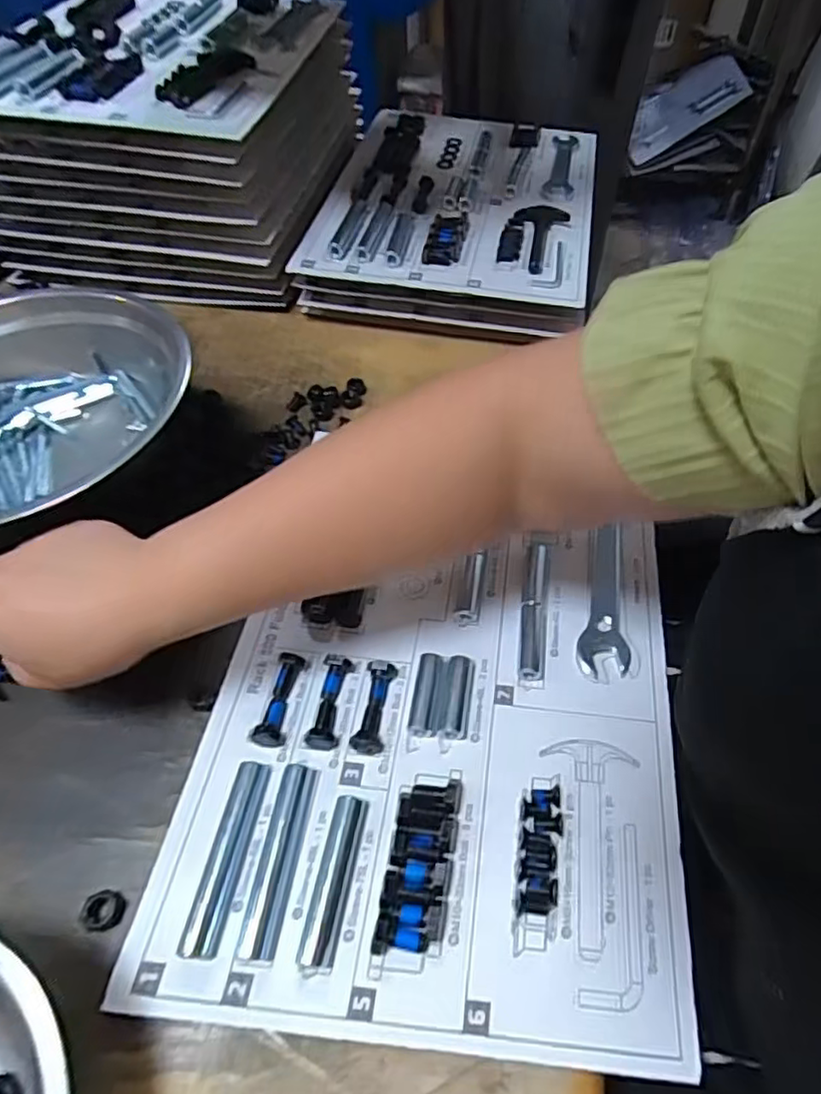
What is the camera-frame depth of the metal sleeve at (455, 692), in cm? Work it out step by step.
Edges: (461, 656), (451, 739)
True size across the line of sight ≈ 5.2 cm
Apparent size = √((461 - 451)² + (739 - 656)²) = 84 px
Focal length ≈ 620 px
Depth = focal length × true size / apparent size = 620 × 5.2 / 84 = 38.4 cm
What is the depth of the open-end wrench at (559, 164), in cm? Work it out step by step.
Edges: (563, 136), (556, 199)
True size across the line of sight ≈ 7.4 cm
Apparent size = √((563 - 556)² + (199 - 136)²) = 63 px
Depth = focal length × true size / apparent size = 620 × 7.4 / 63 = 72.8 cm
